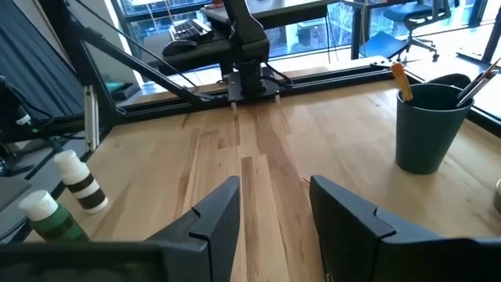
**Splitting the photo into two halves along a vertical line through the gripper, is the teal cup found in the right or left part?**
Right

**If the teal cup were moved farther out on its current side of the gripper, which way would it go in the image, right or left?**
Right

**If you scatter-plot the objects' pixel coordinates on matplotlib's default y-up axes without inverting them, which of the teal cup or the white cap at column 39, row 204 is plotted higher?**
The white cap

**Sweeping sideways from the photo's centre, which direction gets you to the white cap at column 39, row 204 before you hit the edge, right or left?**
Left

